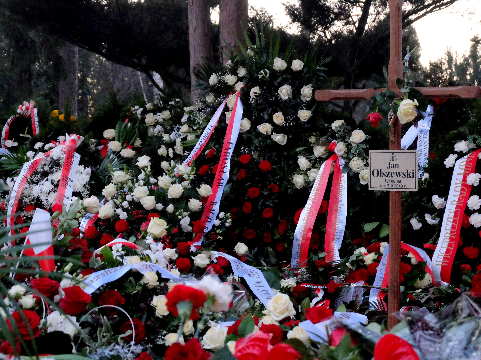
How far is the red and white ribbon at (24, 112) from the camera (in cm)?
315.2
